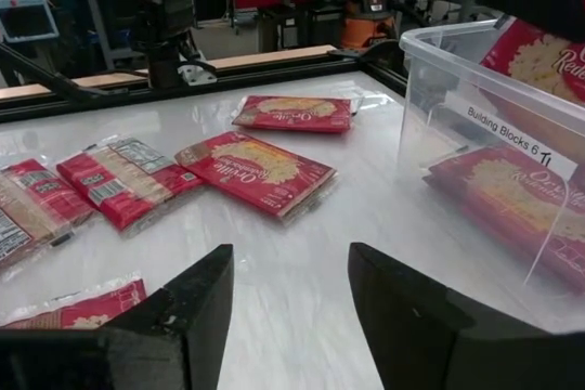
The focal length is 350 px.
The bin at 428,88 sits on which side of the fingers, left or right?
Right.
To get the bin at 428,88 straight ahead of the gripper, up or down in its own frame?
Up.
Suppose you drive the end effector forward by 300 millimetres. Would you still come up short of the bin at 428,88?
No.
